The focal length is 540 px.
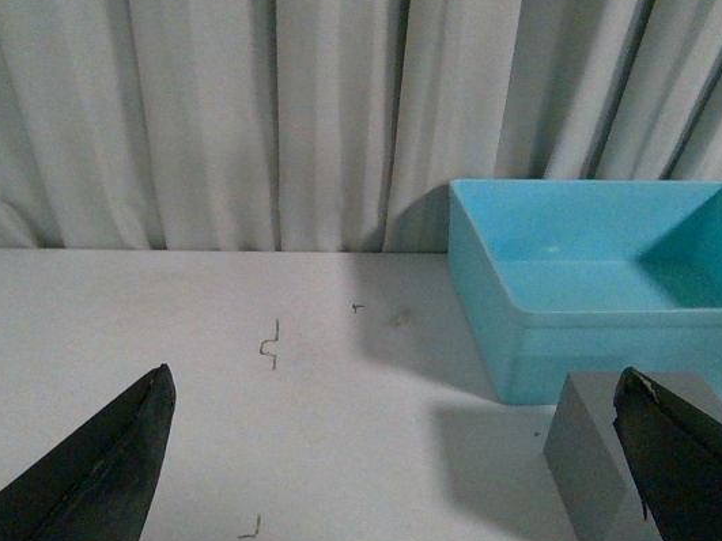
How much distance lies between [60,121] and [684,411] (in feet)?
1.927

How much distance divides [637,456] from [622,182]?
57.0 cm

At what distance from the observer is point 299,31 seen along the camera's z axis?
1.579ft

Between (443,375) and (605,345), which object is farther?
(443,375)

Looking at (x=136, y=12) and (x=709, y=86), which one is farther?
(x=709, y=86)

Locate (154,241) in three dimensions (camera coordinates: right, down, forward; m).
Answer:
(-0.247, -0.035, 0.634)

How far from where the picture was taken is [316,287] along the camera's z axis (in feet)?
1.923

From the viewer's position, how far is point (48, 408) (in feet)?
1.416

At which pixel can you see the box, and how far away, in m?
[607, 286], 0.610 m

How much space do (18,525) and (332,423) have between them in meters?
0.381

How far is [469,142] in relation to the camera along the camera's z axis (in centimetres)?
56.2

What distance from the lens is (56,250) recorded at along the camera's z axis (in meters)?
0.628

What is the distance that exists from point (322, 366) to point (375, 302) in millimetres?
108

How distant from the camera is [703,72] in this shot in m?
0.532

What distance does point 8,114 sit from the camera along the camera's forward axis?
537 millimetres

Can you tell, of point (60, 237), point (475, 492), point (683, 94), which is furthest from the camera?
point (60, 237)

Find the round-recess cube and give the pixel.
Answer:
(600,475)

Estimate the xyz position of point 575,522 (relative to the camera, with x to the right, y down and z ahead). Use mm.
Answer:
(139, 163, 359)

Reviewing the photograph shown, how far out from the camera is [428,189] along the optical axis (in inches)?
23.46
